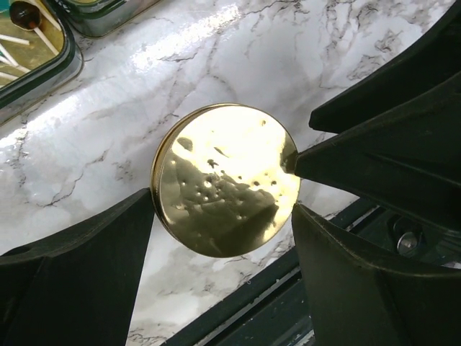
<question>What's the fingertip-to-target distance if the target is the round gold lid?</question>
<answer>11 millimetres.</answer>
